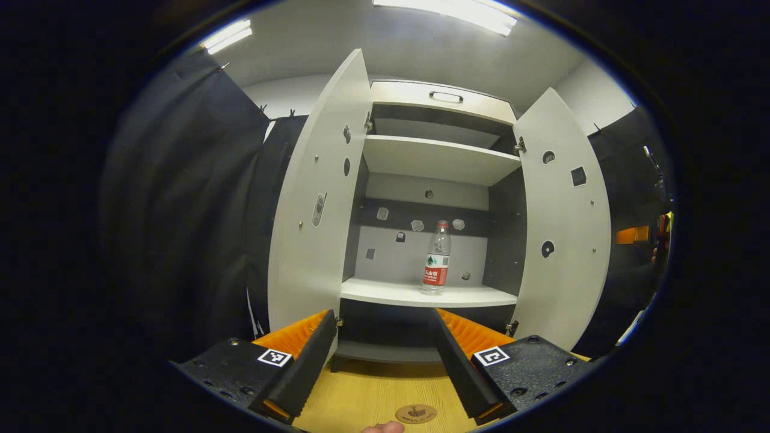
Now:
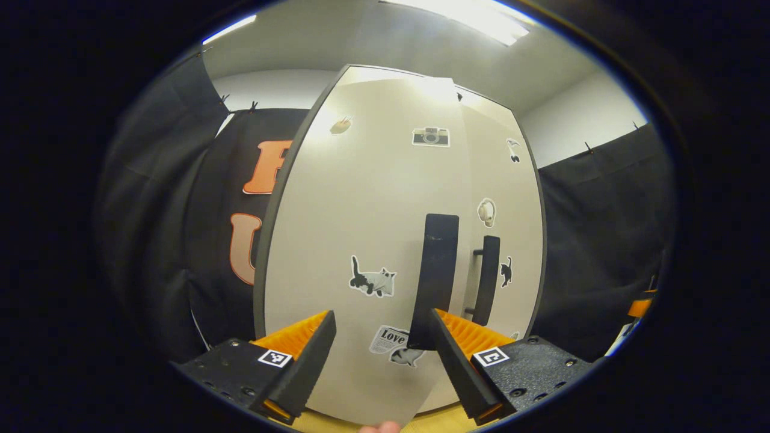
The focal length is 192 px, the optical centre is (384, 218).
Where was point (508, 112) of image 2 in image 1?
[505, 104]
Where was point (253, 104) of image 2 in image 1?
[291, 111]
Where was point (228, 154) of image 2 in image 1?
[279, 156]
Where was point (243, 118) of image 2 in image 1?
[285, 124]
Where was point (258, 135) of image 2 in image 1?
hidden
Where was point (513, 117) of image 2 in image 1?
[511, 109]
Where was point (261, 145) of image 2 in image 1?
hidden
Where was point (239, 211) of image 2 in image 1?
hidden
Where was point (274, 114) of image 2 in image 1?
hidden
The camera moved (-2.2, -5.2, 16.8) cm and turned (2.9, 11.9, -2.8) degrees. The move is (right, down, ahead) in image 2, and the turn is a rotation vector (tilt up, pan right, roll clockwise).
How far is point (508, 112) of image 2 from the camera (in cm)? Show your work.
Match in image 1: (505, 104)
Lens distortion: too large to triangulate
Depth ~ 39.5 cm
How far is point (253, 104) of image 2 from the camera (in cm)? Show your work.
Match in image 1: (291, 111)
Lens distortion: too large to triangulate
Depth ~ 73.6 cm
